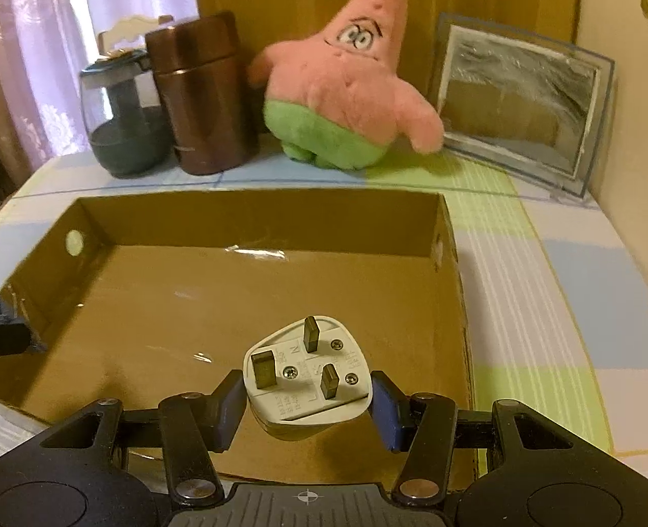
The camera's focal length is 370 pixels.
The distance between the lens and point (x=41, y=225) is 395mm.
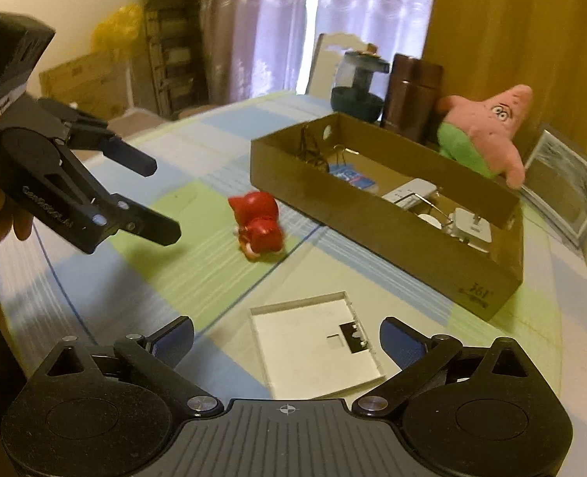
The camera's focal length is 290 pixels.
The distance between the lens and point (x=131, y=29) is 1271mm.
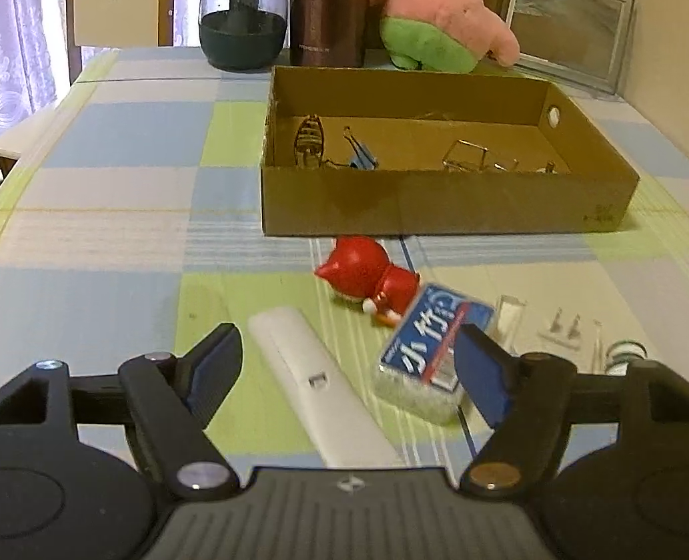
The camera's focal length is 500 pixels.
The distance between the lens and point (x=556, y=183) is 382mm.
